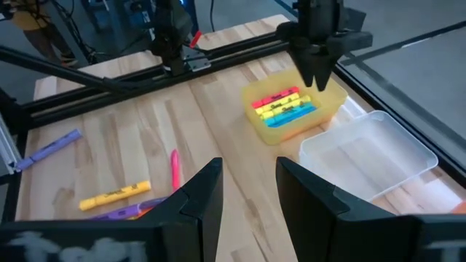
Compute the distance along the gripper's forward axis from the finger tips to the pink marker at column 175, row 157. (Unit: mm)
roughly 314 mm
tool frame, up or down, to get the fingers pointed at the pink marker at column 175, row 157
down
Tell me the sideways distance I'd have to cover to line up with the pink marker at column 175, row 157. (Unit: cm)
11.8 cm left
